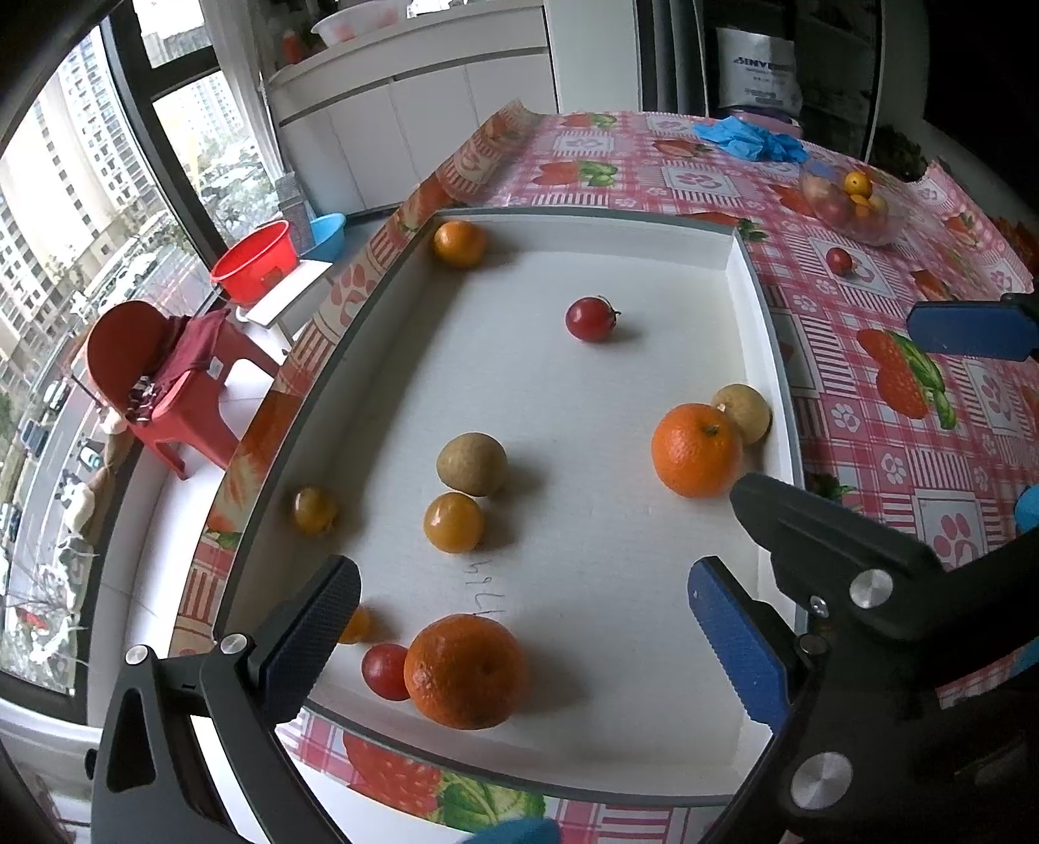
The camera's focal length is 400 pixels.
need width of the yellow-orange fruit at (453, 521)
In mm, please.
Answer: 23 mm
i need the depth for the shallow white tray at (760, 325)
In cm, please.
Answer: 16.8 cm
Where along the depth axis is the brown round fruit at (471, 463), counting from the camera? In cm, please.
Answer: 15.2 cm
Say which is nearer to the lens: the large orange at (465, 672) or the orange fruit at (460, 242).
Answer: the large orange
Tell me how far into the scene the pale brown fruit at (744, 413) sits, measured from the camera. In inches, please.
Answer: 5.8 in
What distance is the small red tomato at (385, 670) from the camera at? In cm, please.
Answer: 11.6 cm
